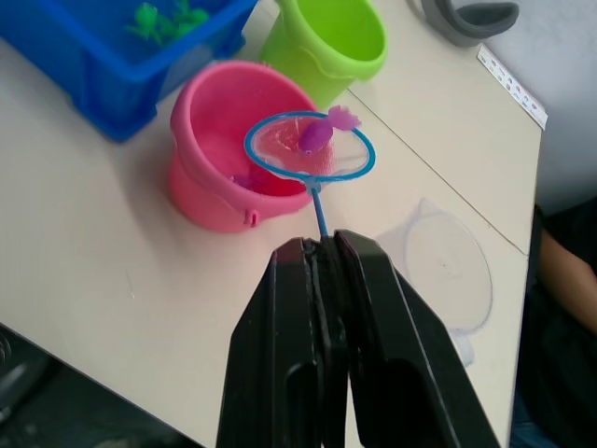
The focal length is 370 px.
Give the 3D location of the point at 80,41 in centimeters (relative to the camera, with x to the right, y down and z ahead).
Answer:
(-12.8, -10.6, 21.3)

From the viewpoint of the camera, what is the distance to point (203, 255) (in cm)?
29.7

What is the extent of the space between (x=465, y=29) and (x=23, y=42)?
0.588 m

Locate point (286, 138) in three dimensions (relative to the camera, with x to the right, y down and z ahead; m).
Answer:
(-0.007, -0.050, 0.222)

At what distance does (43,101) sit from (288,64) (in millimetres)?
202

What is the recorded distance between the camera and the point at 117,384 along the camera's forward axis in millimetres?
239

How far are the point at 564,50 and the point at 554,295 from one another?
0.523 meters

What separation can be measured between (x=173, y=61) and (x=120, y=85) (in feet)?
0.128

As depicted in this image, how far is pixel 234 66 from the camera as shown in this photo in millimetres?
246

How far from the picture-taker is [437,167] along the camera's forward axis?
0.490 meters

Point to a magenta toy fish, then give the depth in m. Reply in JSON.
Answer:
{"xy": [313, 137], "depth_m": 0.222}

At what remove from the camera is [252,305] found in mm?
67

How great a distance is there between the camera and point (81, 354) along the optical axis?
0.768 feet

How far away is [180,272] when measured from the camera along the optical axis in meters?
0.283

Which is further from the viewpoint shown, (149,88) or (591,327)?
(591,327)

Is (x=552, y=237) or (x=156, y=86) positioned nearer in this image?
(x=156, y=86)

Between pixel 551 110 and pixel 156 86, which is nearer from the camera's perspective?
pixel 156 86

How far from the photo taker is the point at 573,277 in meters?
0.816
